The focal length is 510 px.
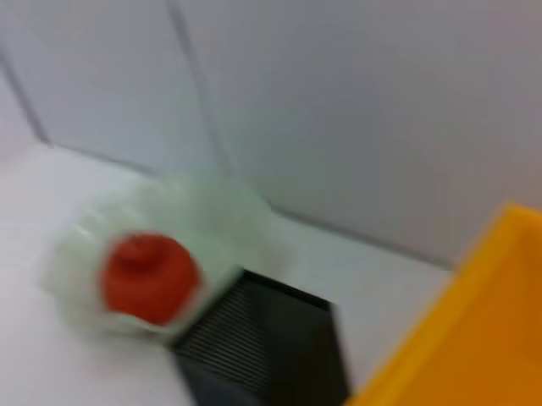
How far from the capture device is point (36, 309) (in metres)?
0.495

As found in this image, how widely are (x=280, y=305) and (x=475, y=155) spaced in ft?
0.626

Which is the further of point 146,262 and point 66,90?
point 66,90

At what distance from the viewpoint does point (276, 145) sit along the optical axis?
0.508m

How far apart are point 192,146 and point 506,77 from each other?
0.360 meters

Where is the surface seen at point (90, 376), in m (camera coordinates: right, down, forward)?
(-0.149, 0.139, 0.415)

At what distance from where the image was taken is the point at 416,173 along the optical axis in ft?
1.395

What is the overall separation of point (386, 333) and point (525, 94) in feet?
0.645

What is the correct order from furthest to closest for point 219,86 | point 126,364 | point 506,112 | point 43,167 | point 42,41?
1. point 43,167
2. point 42,41
3. point 219,86
4. point 126,364
5. point 506,112

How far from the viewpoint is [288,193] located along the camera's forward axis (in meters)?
0.538

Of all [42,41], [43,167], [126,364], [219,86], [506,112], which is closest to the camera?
[506,112]

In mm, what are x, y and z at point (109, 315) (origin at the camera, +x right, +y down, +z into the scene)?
(-135, 90, 417)

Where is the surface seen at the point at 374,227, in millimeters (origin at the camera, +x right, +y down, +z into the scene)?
(93, 23, 487)

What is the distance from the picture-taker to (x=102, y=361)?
1.396 ft

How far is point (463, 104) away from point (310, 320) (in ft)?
0.631

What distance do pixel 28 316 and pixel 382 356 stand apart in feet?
1.083

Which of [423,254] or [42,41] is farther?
[42,41]

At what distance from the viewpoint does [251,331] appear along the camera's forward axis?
30.6 centimetres

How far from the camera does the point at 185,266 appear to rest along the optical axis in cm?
45.5

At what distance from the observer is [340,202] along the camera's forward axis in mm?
497

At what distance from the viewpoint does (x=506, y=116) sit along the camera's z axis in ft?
1.157

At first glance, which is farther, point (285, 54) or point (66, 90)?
point (66, 90)

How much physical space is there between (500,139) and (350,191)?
0.494ft
